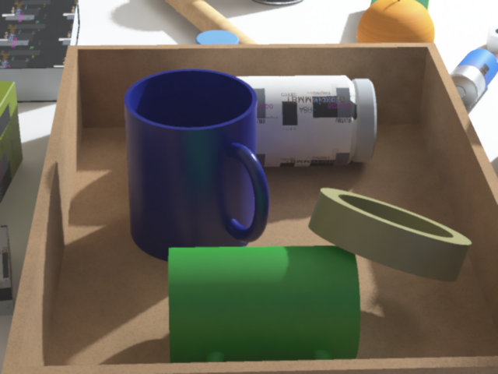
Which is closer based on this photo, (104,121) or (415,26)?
(104,121)

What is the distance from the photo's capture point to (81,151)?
902 millimetres

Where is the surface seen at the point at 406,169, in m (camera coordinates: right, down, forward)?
(0.125, -0.014, 0.886)

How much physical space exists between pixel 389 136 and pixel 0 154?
319 mm

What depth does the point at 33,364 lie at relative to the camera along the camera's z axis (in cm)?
62.6

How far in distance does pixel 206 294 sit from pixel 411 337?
0.483ft

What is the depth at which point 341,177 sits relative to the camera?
34.44 inches

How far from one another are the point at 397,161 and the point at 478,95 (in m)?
0.12

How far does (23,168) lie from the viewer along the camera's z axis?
2.900ft

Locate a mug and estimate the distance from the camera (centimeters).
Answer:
(194,164), 73.1 centimeters

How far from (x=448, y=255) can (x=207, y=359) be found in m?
0.15

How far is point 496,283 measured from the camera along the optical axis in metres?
0.71

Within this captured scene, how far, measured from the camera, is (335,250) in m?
0.67

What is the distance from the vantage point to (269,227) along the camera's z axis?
31.99 inches

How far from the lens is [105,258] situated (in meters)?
0.78

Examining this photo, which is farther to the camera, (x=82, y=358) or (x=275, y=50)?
(x=275, y=50)

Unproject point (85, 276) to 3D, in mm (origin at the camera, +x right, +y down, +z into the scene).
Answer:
(-111, 61, 759)

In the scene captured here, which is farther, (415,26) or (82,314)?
(415,26)
